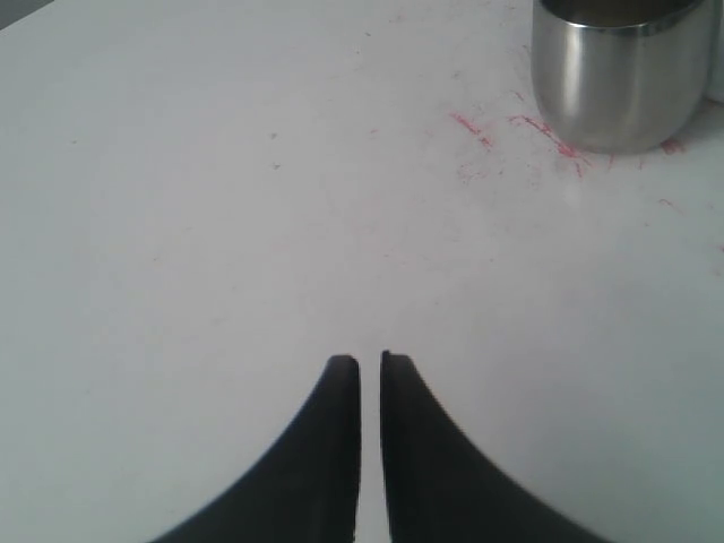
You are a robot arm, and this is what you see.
How far from the camera would you say the table near [497, 129] is?
(1) 16.0 in
(2) 34.9 in
(3) 165.5 in
(4) 75.9 in
1
Estimate the real-world distance between the spot at pixel [143, 327] and the spot at pixel [556, 378].
(1) 10.3 in
(2) 19.1 in
1
Does the spot at pixel [173, 156] or the cup near [621, 75] sit farther from the camera?
(1) the spot at pixel [173, 156]
(2) the cup near [621, 75]
1
Looking at this photo, what's the depth of the spot at pixel [143, 327]?
(1) 42.4 in
(2) 8.8 in
(3) 25.1 in
(4) 14.8 in
4
In this picture, how far from the camera is the spot at pixel [523, 309]?
(1) 20.9 in
(2) 12.5 in
(3) 35.2 in
2
